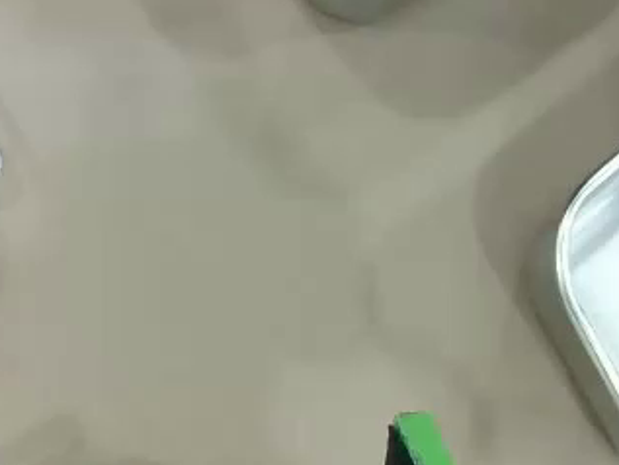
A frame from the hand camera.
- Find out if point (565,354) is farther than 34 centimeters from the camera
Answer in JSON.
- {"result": false}
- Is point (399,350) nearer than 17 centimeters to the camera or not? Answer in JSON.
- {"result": false}
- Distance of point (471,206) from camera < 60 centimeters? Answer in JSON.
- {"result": true}
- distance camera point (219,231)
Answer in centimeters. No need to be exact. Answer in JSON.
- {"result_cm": 25}
